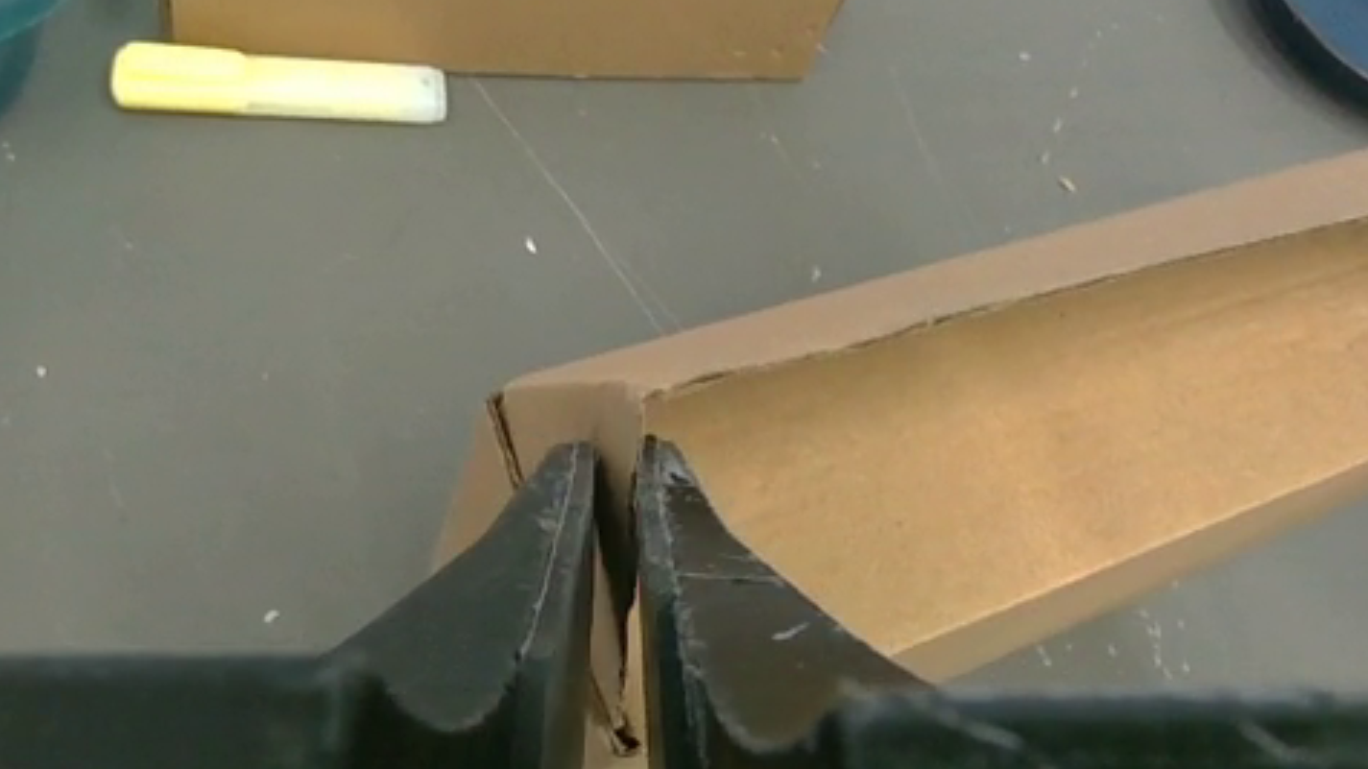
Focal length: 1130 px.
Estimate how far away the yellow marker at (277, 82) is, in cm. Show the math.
Real size ≈ 11.6 cm
Edge pixels: (113, 75), (443, 91)
Apparent size = √((443 − 113)² + (91 − 75)²) = 330 px
Depth = focal length × real size ÷ apparent size = 1130 × 11.6 ÷ 330 = 39.7 cm
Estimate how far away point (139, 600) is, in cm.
32.4
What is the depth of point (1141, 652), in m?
0.396
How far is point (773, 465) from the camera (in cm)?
19.0
